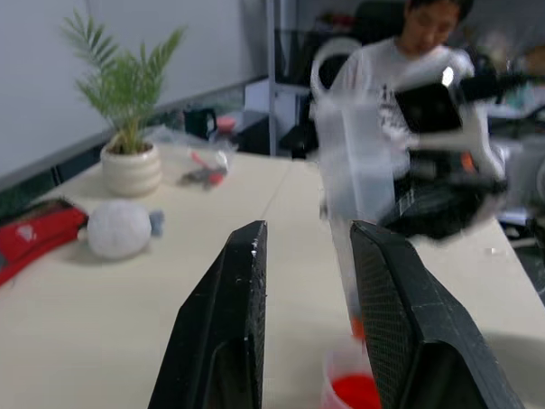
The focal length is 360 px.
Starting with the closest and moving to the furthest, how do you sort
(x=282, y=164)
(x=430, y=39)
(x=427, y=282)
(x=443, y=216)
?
1. (x=427, y=282)
2. (x=443, y=216)
3. (x=282, y=164)
4. (x=430, y=39)

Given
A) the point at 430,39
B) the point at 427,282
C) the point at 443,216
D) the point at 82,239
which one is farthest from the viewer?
the point at 430,39

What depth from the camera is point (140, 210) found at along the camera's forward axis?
1.573 feet

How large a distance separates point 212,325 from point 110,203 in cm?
45.9

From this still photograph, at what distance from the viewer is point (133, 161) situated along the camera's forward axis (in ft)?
1.950

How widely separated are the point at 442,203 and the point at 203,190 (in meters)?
0.510

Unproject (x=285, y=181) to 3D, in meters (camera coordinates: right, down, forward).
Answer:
(0.026, -0.046, 0.709)

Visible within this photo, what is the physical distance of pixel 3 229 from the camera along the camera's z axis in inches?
19.33

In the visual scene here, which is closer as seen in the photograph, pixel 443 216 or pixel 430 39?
pixel 443 216

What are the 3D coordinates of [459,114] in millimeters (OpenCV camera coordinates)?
(121, -58, 228)

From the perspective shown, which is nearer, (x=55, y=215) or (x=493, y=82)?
(x=493, y=82)

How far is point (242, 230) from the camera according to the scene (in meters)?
0.088

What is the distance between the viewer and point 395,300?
2.59 inches

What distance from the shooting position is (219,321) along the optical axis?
0.062 meters

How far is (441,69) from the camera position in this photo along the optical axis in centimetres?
22.4

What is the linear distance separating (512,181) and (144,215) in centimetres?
41.3

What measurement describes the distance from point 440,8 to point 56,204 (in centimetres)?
106.7

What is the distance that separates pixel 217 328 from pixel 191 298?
1.0 centimetres

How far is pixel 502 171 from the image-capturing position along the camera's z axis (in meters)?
0.229

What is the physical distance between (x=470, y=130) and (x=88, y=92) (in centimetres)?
53.9

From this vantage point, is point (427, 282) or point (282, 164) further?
point (282, 164)

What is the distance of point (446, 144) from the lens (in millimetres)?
245

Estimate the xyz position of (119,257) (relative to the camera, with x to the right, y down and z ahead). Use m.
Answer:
(-0.199, 0.070, 0.464)
